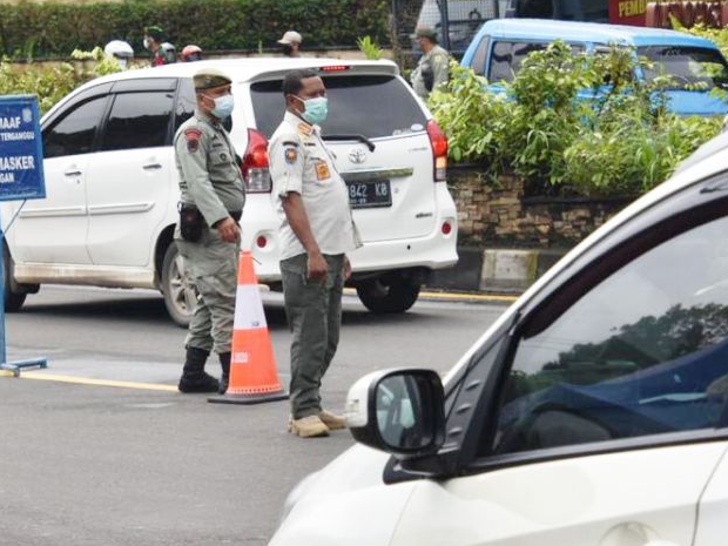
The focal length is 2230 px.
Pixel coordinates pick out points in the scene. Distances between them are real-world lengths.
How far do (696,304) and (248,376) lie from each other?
29.3ft

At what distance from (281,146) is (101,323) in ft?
19.4

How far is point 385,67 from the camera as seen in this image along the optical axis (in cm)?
1550

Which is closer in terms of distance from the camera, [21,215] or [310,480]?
[310,480]

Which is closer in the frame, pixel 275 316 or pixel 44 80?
pixel 275 316

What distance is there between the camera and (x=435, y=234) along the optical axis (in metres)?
15.6

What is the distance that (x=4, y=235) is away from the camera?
16.8m

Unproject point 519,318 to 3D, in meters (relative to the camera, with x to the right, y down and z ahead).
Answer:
(0.28, 0.08, 4.03)

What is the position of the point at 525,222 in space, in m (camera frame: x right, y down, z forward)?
(1.30, -0.41, 18.13)

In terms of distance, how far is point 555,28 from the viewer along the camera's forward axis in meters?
25.6

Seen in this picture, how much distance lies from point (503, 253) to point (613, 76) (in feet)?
6.91

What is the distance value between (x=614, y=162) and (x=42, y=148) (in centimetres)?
472

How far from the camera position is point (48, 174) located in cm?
1633

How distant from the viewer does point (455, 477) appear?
3.98 metres

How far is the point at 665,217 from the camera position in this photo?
12.1 ft

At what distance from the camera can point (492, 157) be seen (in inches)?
723

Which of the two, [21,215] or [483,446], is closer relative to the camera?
[483,446]

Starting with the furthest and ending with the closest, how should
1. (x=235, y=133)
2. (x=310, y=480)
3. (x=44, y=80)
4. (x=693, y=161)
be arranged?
(x=44, y=80) > (x=235, y=133) > (x=310, y=480) > (x=693, y=161)

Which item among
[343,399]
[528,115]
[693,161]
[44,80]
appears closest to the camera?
[693,161]

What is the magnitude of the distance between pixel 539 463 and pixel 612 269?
0.35 m

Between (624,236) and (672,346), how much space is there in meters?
0.23

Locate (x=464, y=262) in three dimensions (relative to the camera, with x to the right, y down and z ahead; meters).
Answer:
(0.80, -0.08, 18.02)

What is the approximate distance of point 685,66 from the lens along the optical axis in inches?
937
